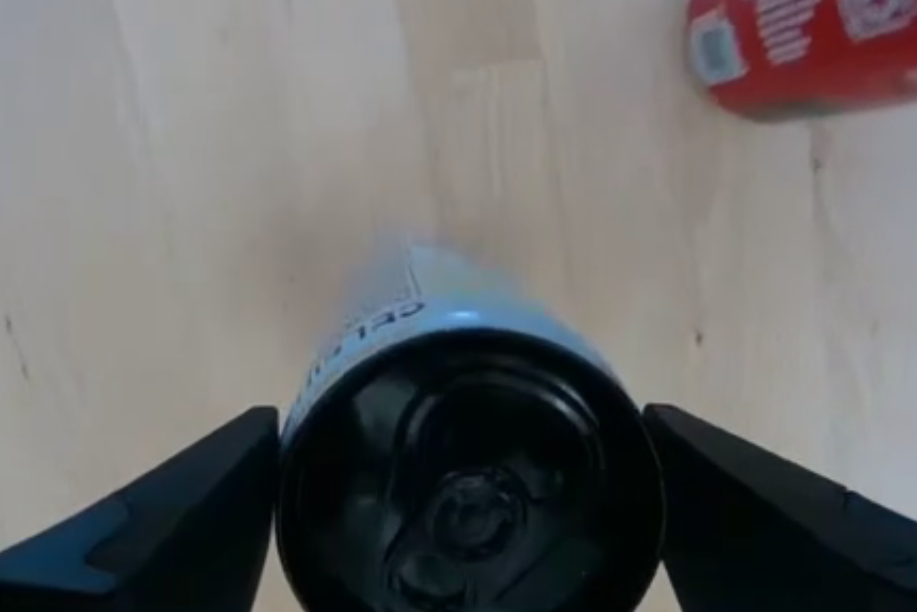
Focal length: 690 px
> sideways move needed to align with the red Coca-Cola can at (858,15)? (Unit: millimeters) A rough figure will do. Don't use digits.
Right one hundred millimetres
> Tool tip moves 50 millimetres along its heading. Still short of the red Coca-Cola can at (858,15) afterwards?
Yep
